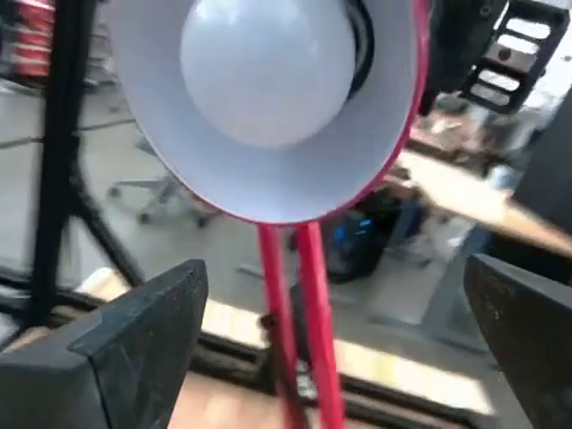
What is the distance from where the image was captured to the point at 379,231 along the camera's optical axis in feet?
8.148

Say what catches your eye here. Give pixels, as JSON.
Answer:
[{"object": "white lightbulb", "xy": [268, 73]}]

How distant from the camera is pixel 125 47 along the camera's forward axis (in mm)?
155

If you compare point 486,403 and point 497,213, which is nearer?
point 486,403

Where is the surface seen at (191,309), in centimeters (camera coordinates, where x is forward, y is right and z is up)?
(10.2, -2.5, -2.5)

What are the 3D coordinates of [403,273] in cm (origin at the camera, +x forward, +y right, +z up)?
(277.1, 85.6, -42.8)

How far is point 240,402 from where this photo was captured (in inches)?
21.75

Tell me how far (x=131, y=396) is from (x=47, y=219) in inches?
21.16

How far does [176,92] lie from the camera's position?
6.33 inches

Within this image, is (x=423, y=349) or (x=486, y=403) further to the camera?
(x=423, y=349)

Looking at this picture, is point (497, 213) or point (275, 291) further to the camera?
point (497, 213)

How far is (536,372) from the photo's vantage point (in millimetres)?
77

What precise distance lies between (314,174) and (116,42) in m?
0.094

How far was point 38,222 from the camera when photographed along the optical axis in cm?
52.5

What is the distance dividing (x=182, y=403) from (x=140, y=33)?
50.3 cm

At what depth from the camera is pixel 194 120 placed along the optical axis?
0.162m

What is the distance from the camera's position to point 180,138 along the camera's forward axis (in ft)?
0.533

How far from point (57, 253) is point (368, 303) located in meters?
1.932
